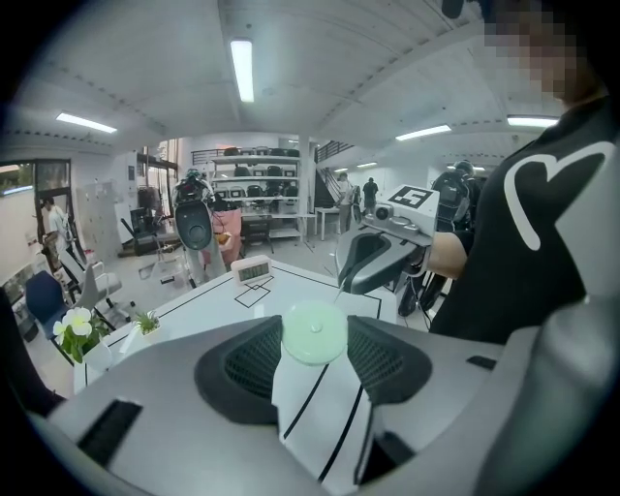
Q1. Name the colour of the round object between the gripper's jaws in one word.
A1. Green

Q2. Depth comparison between the surface at column 231, row 162 and the tape measure @ column 313, row 333: which is farther?
A2. the surface at column 231, row 162

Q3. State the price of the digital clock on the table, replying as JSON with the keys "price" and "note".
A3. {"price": null, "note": "The price of the clock can't be told from the photo."}

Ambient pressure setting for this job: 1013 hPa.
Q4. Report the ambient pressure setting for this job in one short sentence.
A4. The ambient pressure setting is 1013 hPa.

Q5. In the actual world, the surface at column 231, row 162 is how far from the tape measure @ column 313, row 333 (feet)?
A5. 12.1 feet

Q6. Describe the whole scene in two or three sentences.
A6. A wide fisheye view shows a bright indoor workspace with a white table in front, holding a small digital clock and some plants. A gripper's jaws are at the bottom of the view around a round object, and a person in a black top stands on the right. Behind the table are chairs, shelves loaded with dark items, and several other people.

